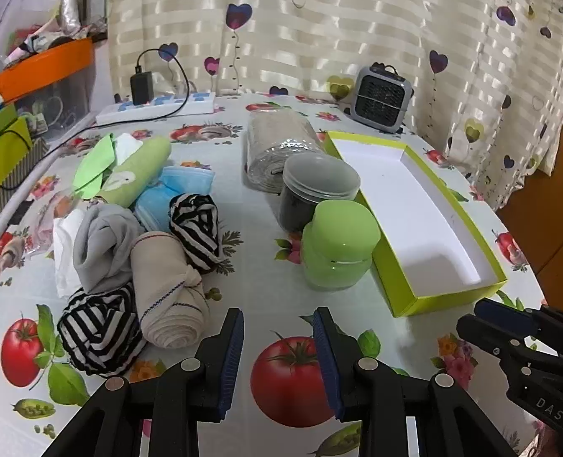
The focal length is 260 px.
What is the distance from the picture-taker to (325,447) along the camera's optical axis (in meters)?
0.12

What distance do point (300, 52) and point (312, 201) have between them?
485 millimetres

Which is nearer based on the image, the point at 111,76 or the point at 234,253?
the point at 234,253

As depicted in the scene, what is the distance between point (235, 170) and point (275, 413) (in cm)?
27.0

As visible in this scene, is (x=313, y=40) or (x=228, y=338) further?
(x=313, y=40)

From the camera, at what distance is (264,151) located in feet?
0.83

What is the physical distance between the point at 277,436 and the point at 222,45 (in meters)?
0.66

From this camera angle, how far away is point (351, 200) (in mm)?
216

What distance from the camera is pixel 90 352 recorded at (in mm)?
123

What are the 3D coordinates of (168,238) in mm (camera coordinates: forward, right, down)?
(174, -82, 6)

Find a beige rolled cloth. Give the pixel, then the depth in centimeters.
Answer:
(168, 295), 14.1 centimeters

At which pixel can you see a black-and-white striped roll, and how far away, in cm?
(99,337), 12.4 cm

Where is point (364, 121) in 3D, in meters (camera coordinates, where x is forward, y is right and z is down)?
(0.518, 0.183, -0.241)

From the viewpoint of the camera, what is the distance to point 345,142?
1.237ft

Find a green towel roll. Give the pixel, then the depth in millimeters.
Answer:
(137, 174), 226 millimeters

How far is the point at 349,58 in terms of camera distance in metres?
0.52

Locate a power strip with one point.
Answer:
(160, 105)

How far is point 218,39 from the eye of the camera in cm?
45.1

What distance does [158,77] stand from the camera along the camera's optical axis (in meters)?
0.48

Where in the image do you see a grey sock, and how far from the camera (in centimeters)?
(106, 245), 14.3 centimeters

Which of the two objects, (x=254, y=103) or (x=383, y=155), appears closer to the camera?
(x=383, y=155)

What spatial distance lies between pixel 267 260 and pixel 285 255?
1.7cm

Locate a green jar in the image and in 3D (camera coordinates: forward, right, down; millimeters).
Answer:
(338, 245), at (168, 38, 11)
